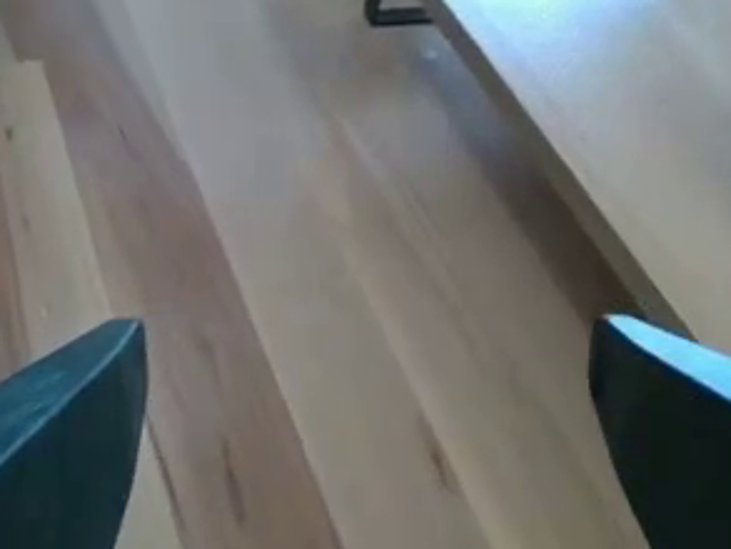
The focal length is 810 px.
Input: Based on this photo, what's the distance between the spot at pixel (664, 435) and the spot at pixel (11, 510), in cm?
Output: Roughly 6.7 cm
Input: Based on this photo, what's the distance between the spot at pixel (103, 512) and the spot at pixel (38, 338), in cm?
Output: Roughly 17.4 cm
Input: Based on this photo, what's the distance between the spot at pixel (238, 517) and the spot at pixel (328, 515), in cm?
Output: Roughly 2.6 cm
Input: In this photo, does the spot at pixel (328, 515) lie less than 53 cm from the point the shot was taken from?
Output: Yes
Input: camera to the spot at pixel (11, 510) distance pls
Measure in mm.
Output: Roughly 66 mm
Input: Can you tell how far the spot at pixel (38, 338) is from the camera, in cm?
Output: Roughly 24.7 cm
